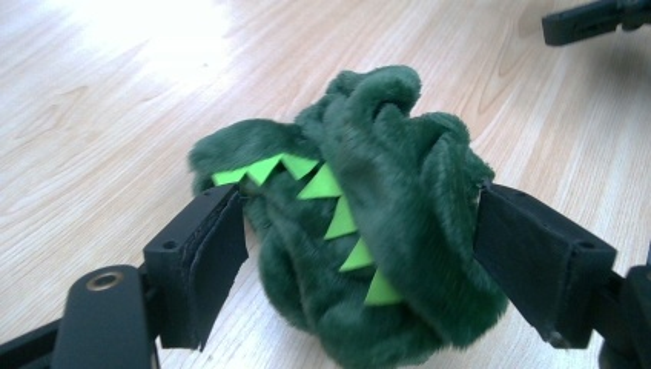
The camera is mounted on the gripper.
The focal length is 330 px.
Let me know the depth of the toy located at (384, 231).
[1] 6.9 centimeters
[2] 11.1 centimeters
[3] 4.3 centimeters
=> [2] 11.1 centimeters
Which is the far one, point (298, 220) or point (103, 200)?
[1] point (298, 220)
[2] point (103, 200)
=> [2] point (103, 200)
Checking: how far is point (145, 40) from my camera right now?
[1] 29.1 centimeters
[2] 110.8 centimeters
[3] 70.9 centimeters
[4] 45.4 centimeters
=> [1] 29.1 centimeters
